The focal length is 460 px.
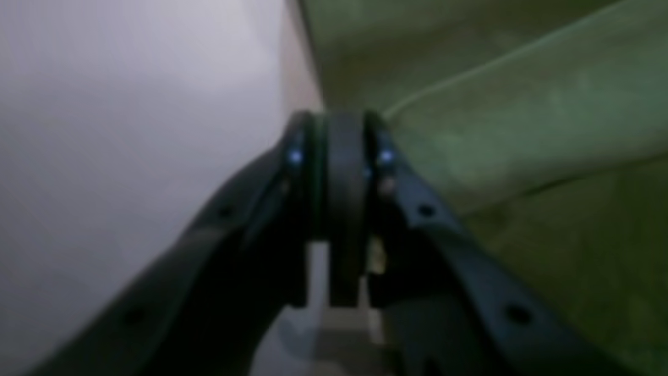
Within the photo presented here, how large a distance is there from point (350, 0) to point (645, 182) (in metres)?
0.11

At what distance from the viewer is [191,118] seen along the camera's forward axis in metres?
0.17

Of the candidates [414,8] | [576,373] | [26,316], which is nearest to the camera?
[576,373]

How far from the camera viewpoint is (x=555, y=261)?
0.514 ft

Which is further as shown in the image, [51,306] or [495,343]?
[51,306]

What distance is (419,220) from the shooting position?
0.08m

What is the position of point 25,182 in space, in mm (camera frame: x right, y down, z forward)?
(-125, -2, 185)

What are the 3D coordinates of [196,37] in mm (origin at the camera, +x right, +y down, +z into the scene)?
(-48, -53, 159)

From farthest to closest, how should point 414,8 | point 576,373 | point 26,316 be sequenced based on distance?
point 26,316, point 414,8, point 576,373

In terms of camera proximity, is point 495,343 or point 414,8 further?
point 414,8

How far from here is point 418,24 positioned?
147 mm

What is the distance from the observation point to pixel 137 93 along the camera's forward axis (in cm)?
16.7

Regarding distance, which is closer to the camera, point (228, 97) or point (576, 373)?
point (576, 373)

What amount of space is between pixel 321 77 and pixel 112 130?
0.08m

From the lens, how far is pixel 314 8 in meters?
0.15

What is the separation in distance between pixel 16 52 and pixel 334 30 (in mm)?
124

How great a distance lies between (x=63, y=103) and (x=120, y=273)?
70 millimetres

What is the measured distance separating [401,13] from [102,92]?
11.3cm

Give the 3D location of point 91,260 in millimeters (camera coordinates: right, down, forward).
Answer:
(-99, 29, 189)

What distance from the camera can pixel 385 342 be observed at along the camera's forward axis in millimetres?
174

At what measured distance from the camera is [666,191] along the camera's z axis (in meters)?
0.15

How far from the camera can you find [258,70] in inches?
6.26

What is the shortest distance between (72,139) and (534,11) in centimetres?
17.2
